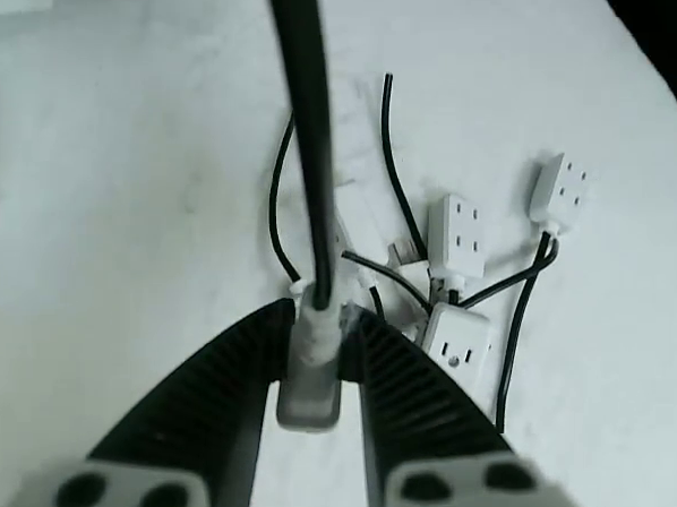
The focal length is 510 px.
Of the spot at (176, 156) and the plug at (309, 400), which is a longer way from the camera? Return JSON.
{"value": "spot at (176, 156)"}
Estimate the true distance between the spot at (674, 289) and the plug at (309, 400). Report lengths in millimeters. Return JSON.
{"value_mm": 345}
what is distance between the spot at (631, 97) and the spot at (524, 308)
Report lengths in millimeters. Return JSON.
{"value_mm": 214}
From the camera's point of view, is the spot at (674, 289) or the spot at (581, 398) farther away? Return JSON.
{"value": "spot at (674, 289)"}
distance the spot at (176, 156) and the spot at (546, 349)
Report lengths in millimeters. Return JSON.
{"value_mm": 248}
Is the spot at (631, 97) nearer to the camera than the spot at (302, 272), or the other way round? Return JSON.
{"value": "spot at (302, 272)"}
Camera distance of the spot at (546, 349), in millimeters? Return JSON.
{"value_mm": 316}
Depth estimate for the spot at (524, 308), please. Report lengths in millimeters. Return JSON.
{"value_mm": 316}
